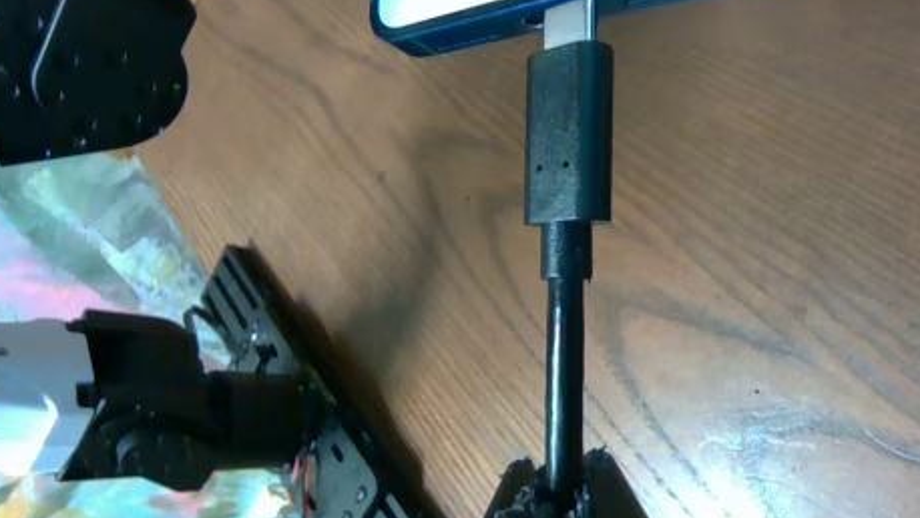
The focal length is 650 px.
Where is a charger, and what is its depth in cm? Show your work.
Position in the image: (569, 135)
Edge pixels: (560, 504), (572, 1)
Size in the image = sqrt((572 - 560)^2 + (504 - 1)^2) = 503 px
Actual size: about 6.9 cm
Distance = focal length * actual size / size in the image = 650 * 6.9 / 503 = 8.9 cm
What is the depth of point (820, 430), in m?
0.270
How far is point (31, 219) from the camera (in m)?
0.793
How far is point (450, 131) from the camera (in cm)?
44.7
